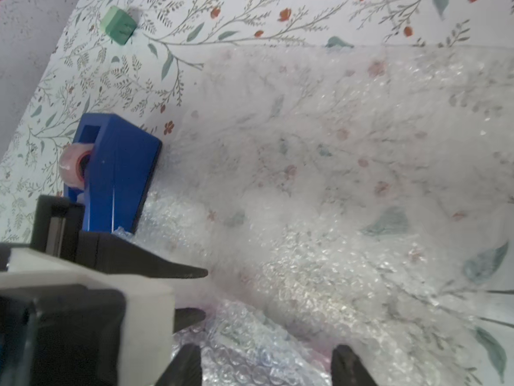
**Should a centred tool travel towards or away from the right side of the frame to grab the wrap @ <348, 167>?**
Towards

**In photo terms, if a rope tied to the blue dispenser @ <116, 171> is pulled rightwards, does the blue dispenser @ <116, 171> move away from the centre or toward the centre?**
Toward the centre

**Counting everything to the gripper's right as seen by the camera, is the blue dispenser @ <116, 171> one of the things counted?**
No

